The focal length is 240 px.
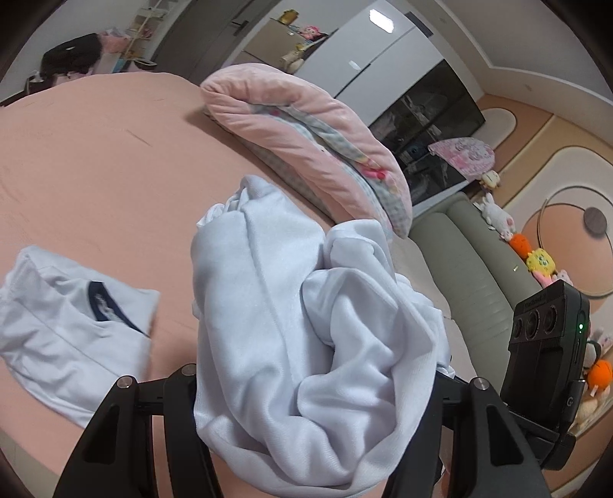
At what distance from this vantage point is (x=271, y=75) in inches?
22.64

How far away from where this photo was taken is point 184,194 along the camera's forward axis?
42.4 centimetres

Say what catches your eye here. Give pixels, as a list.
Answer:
- pink bed [95, 152]
- folded shirt [64, 333]

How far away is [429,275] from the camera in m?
1.211

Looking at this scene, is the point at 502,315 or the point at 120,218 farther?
the point at 502,315

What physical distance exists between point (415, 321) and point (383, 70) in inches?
84.52

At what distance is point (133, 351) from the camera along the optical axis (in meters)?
0.161

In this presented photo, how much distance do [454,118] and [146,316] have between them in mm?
2580

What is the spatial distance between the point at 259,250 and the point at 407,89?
2215 millimetres

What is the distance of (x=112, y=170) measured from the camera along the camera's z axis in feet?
1.029

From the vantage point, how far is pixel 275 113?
0.670 m

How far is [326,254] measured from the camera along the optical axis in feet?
0.333

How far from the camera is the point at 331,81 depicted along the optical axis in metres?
1.466

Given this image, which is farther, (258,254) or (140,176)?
(140,176)

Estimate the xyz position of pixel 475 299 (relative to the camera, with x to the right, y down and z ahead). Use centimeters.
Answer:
(88.8, 19.0, 96.6)

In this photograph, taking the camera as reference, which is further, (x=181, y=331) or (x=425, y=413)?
(x=181, y=331)

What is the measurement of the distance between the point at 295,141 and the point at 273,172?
170 millimetres

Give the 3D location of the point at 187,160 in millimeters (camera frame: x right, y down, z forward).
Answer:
(-283, -252, 496)
